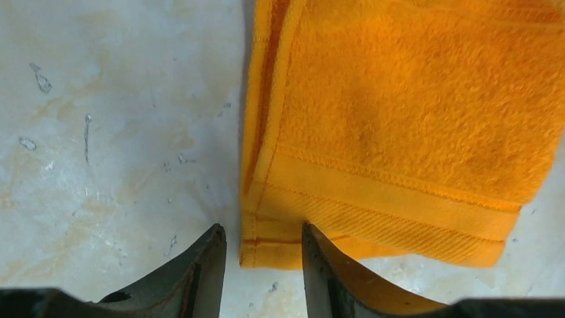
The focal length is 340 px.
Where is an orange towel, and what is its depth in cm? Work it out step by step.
Location: (410, 92)
Edges: (243, 134), (561, 134)
Size in the image = 561 - 243 = 318 px
Actual size: about 12.5 cm
Depth = focal length * actual size / size in the image = 340 * 12.5 / 318 = 13.4 cm
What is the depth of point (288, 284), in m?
0.169
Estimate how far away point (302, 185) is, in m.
0.141
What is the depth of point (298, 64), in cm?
12.5
